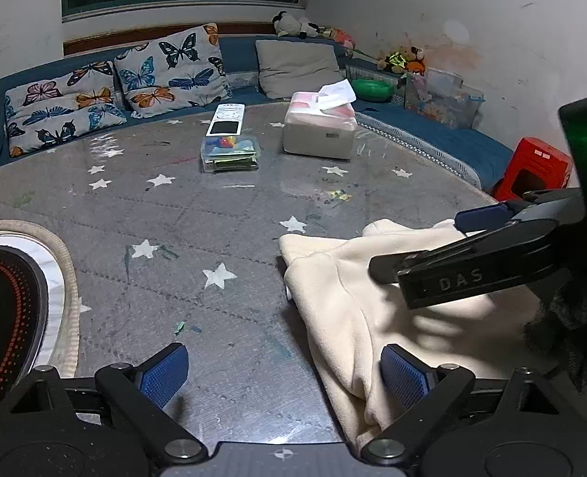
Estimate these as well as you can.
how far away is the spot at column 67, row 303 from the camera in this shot 206 mm
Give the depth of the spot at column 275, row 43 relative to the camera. 1997 mm
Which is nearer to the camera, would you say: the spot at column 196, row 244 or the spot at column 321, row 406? the spot at column 321, row 406
